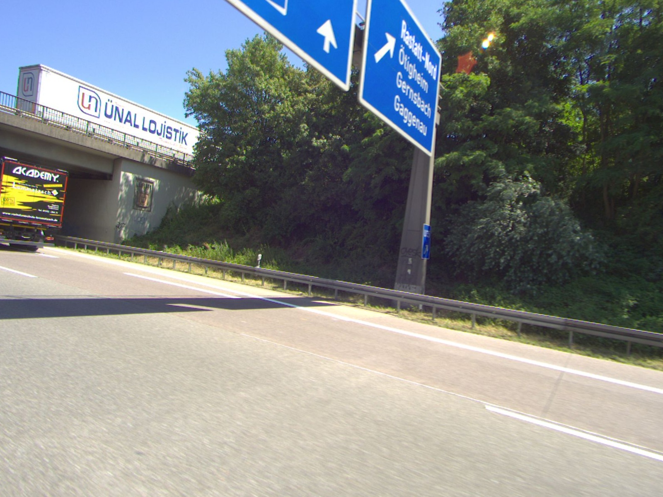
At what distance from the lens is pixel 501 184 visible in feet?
50.3

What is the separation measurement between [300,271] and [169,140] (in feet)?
71.0

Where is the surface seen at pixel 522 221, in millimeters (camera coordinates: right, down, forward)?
(7208, -986, 15177)

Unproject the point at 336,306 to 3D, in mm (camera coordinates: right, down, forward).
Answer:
(192, 1928, 14114)

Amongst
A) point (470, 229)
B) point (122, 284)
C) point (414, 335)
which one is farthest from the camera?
point (470, 229)

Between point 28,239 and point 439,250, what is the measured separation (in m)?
17.3

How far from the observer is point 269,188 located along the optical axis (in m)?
27.2

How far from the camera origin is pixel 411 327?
36.3 feet

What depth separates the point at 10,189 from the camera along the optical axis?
57.8ft

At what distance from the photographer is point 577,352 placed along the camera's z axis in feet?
33.7

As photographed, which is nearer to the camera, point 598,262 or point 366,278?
point 598,262

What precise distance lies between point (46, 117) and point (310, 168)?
46.9 feet

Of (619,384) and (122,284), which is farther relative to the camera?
(122,284)

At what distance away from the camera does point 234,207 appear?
86.1 ft

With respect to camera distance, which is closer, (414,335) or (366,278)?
(414,335)

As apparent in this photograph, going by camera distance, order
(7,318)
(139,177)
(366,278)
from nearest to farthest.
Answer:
(7,318) → (366,278) → (139,177)

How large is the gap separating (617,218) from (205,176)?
78.6 ft

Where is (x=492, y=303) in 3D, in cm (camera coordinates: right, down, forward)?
(590, 192, 1464)

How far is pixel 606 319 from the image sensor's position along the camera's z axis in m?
12.6

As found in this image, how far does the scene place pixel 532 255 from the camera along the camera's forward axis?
15.4 m

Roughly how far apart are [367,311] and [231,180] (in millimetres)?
16132

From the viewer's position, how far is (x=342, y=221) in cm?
2296

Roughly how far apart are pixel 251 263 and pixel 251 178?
745 cm
